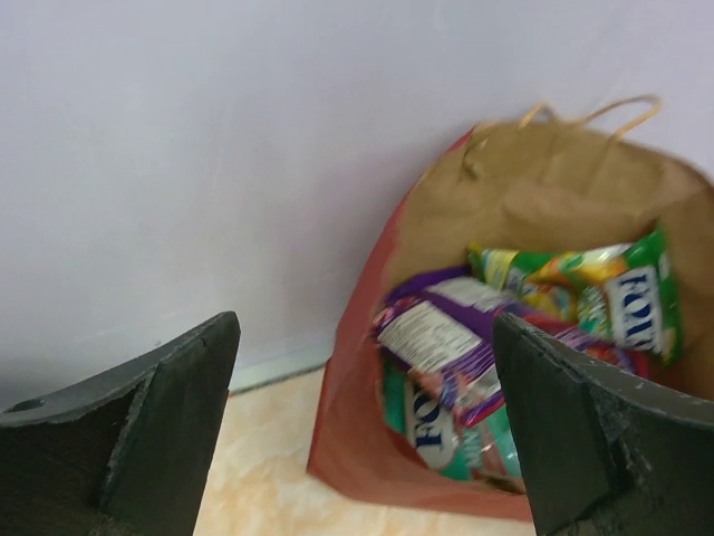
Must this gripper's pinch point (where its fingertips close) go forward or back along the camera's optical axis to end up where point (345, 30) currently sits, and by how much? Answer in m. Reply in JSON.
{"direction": "forward", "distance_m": 0.070}

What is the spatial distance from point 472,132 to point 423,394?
180 millimetres

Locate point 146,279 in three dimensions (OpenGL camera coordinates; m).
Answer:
(-0.156, -0.008, -0.313)

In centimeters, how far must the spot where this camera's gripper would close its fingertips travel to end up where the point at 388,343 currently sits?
16.8

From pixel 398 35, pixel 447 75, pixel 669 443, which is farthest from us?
pixel 447 75

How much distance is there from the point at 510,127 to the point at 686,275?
0.16m

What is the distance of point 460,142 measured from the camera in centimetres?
29.3

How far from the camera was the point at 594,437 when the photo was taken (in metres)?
0.08

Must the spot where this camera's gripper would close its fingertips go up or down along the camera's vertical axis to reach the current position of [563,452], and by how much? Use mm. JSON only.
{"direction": "down", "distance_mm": 21}

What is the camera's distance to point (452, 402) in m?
0.27

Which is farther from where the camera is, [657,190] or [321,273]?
[321,273]

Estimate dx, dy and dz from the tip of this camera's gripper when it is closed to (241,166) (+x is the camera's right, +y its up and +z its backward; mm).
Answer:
(-75, 81, -115)

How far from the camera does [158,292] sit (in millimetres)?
327

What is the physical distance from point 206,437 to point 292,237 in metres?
0.22

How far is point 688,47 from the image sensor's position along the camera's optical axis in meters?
0.31

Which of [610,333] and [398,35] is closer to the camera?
[398,35]

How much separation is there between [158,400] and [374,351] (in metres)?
0.24

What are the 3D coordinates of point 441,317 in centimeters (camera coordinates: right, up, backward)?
(5.7, -3.6, -31.8)

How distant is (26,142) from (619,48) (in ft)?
1.17

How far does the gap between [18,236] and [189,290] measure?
11.6 centimetres

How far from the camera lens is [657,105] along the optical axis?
34.8cm

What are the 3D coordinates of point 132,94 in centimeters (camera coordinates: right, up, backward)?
(-11.1, 8.4, -20.9)

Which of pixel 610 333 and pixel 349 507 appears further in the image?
pixel 349 507

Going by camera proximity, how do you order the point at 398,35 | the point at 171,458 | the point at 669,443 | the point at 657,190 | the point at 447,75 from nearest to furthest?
the point at 669,443
the point at 171,458
the point at 398,35
the point at 447,75
the point at 657,190

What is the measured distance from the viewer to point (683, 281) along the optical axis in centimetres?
29.6

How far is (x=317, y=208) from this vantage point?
12.41 inches

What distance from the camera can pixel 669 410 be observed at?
68 mm
